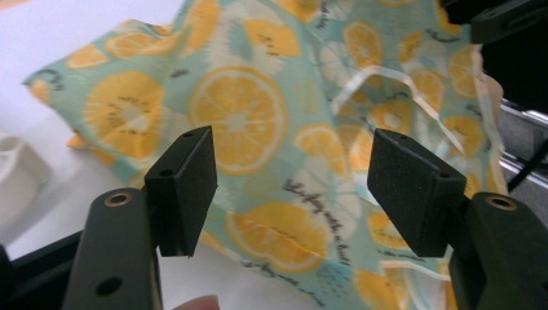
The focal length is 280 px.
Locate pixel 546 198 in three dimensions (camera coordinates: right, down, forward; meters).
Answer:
(1.072, 0.172, 1.091)

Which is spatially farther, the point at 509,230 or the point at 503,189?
the point at 503,189

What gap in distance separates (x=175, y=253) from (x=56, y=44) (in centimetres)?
32.2

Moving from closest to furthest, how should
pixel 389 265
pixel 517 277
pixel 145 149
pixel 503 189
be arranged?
pixel 517 277 → pixel 145 149 → pixel 389 265 → pixel 503 189

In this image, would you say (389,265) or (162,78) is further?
(389,265)

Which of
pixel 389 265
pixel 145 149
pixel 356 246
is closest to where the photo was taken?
pixel 356 246

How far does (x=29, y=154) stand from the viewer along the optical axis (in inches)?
7.15

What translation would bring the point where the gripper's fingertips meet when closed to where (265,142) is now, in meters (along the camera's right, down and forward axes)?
(-0.014, -0.012, 0.018)

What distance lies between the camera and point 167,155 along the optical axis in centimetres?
8.4

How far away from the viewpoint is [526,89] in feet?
3.939

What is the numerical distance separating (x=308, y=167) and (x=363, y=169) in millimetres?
139

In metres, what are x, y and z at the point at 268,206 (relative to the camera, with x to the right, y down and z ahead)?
(-0.002, 0.024, 0.130)

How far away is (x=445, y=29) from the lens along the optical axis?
9.46 inches

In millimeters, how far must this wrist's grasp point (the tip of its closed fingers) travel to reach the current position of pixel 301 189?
16

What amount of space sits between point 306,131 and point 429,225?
0.210 ft

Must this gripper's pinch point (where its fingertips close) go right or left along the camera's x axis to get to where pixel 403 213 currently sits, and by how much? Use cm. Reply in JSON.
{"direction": "right", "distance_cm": 3.1}

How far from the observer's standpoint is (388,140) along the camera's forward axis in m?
0.098

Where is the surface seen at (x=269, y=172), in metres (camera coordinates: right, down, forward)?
(-0.001, 0.008, 0.129)

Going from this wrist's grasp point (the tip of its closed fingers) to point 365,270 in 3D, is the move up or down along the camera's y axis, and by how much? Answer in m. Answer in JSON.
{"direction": "down", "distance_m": 0.044}

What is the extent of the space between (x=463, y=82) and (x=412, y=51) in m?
0.059

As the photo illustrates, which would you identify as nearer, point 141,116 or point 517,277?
point 517,277

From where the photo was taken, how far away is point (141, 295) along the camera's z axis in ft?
0.154

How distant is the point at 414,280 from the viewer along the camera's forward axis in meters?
0.199

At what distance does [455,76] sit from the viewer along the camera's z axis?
10.07 inches

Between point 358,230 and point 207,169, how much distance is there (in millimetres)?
72

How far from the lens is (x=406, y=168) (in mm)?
88

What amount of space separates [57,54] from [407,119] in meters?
0.355
